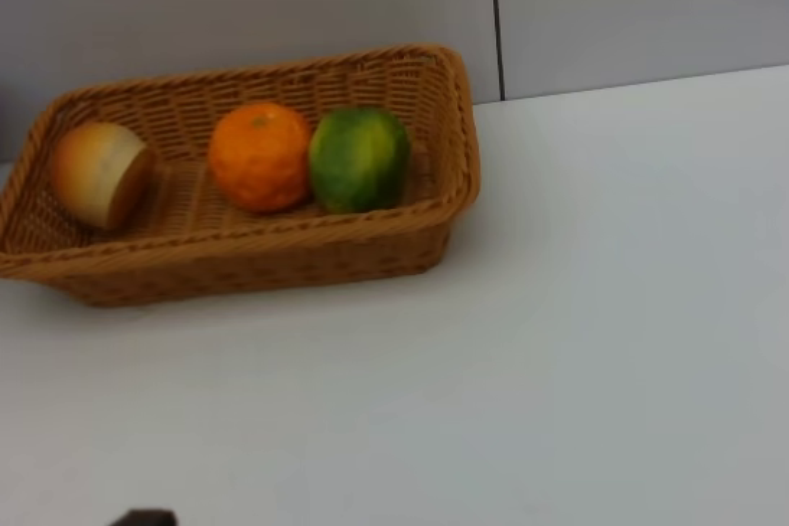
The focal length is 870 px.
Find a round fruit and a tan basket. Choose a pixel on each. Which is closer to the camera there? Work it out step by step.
Round fruit: pixel (257, 149), depth: about 56.6 cm
Tan basket: pixel (188, 245), depth: about 50.1 cm
Comparison: 50.1 < 56.6
Closer to the camera: tan basket
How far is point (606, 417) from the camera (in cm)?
46.6
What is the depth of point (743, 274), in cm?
52.9
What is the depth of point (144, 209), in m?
0.632
